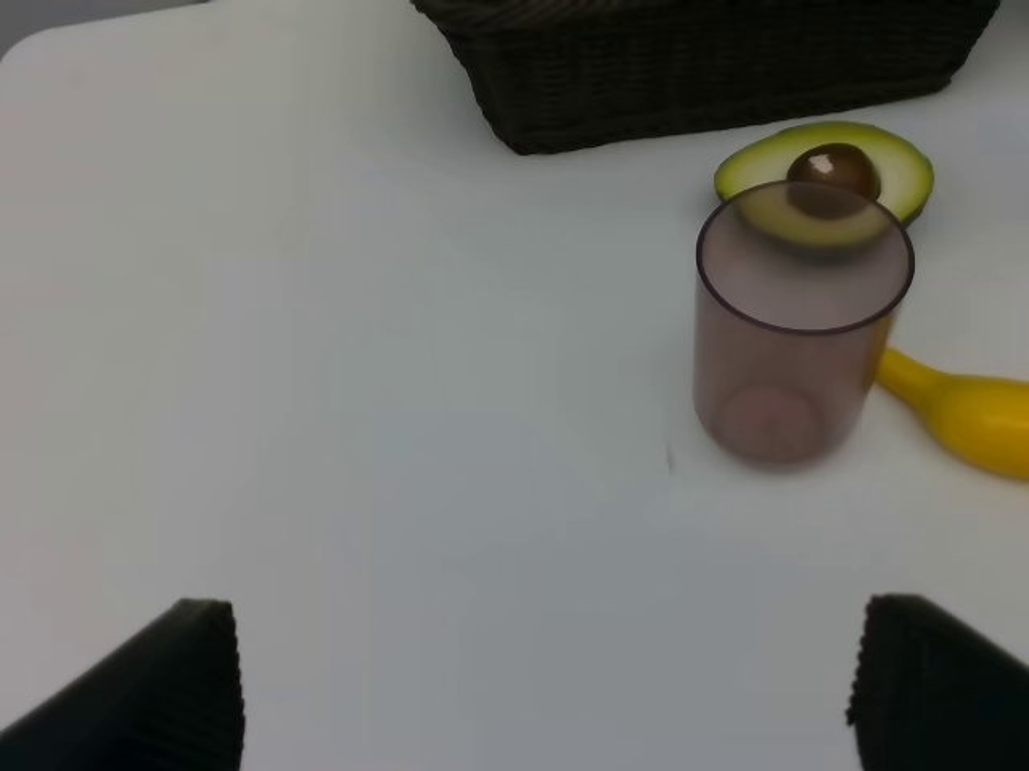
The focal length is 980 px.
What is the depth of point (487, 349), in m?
0.414
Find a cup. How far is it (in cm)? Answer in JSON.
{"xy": [799, 331], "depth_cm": 29.5}
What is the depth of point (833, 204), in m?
0.320
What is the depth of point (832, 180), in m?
0.411
